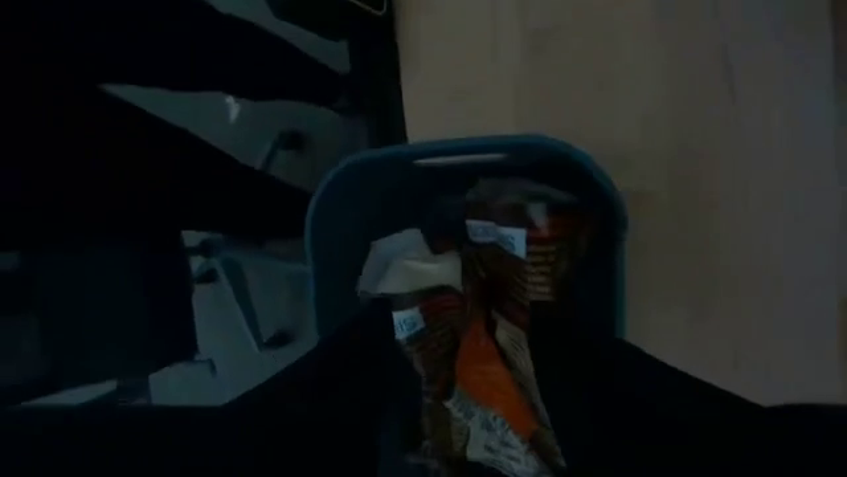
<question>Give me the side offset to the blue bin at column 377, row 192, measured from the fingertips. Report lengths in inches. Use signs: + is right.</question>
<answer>-1.1</answer>
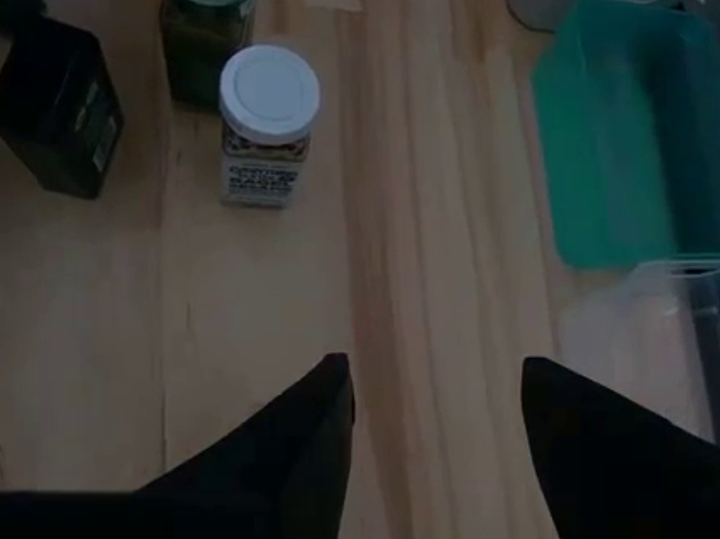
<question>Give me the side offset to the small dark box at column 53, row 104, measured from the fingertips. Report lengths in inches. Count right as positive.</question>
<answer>-6.3</answer>
